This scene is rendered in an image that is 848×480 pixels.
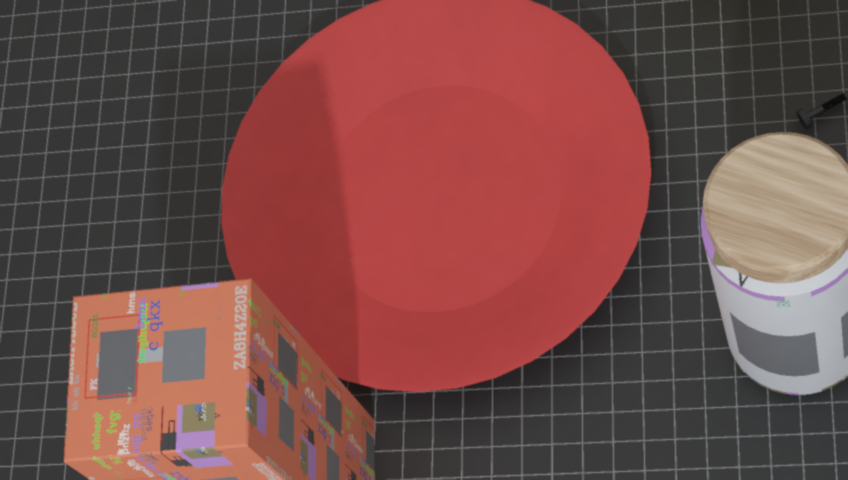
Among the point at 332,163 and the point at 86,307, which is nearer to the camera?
the point at 86,307

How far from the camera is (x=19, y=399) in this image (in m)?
0.924

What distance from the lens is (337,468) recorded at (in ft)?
2.636

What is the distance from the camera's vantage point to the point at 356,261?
0.906 m

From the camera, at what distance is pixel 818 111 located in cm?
87.9

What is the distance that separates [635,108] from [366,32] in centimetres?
14.4

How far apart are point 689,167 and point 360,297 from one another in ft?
0.549

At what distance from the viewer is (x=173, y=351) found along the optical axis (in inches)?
27.72

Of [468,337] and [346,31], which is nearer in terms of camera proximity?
[468,337]

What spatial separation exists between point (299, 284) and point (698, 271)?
0.618 feet

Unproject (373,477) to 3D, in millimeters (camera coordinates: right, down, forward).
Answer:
(-23, 109, 864)

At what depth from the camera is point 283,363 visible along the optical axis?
74.0 centimetres

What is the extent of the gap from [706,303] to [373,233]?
0.537 feet

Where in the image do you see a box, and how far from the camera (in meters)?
(205, 391), 0.695 meters

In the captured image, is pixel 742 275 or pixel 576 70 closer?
pixel 742 275

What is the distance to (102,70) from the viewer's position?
986mm

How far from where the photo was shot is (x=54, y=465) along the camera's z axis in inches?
35.69

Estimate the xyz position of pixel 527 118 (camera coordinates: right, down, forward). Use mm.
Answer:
(50, -59, 915)

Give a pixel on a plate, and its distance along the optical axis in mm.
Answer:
[438,189], 911 mm
